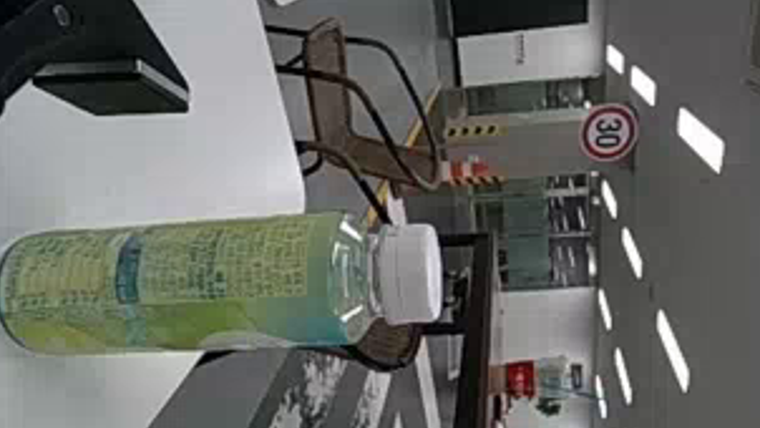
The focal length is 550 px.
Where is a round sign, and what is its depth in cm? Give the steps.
Location: (610, 127)
Endpoints: (582, 132), (637, 132)
Size in the image = 637 - 582 = 55 px
Actual size ≈ 46.3 cm
Depth = focal length * actual size / size in the image = 550 * 46.3 / 55 = 463.0 cm
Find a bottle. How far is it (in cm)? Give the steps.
Location: (283, 280)
Endpoints: (215, 223), (221, 349)
Size in the image = sqrt((221 - 215)^2 + (349 - 223)^2) = 126 px
Actual size ≈ 5.0 cm
Depth = focal length * actual size / size in the image = 550 * 5.0 / 126 = 21.8 cm
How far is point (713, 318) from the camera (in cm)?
482.3
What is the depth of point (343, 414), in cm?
307.2
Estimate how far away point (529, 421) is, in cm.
878.7
